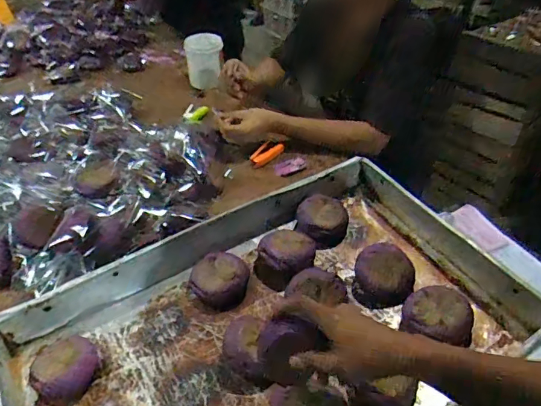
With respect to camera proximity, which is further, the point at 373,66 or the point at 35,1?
the point at 35,1

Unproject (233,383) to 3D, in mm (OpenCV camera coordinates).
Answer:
(-47, 227, 581)

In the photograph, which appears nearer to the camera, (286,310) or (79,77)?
(286,310)

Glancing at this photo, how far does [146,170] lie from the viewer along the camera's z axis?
0.929m

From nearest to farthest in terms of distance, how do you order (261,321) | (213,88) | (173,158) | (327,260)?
(261,321), (327,260), (173,158), (213,88)

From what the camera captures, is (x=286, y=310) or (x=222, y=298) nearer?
(x=286, y=310)

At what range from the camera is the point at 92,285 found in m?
0.670

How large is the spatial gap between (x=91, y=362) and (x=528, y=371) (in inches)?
19.82

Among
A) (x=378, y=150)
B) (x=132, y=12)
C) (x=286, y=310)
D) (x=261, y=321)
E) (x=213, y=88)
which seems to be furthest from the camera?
(x=132, y=12)

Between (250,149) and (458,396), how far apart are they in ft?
2.652

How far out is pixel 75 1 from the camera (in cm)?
176.6

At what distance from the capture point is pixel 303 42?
4.494 ft

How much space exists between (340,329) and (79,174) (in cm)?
62.4

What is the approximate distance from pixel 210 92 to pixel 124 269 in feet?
2.684

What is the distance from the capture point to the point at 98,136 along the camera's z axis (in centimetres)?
99.7

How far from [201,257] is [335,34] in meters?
0.874

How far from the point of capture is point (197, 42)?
132.1 cm

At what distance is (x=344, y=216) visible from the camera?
751 millimetres

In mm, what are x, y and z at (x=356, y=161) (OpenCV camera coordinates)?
(147, -70, 784)

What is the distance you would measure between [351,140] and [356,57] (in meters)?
0.405

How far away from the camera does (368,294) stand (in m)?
0.645

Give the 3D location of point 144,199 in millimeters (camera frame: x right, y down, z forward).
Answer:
(-235, -7, 871)

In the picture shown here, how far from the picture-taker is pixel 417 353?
1.430 feet
